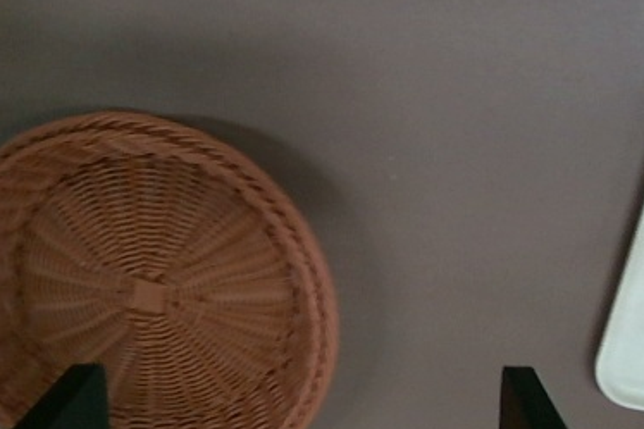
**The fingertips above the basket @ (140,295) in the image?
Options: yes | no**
no

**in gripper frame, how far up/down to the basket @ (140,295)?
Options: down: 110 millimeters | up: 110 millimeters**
down: 110 millimeters

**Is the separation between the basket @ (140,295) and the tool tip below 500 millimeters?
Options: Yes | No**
Yes

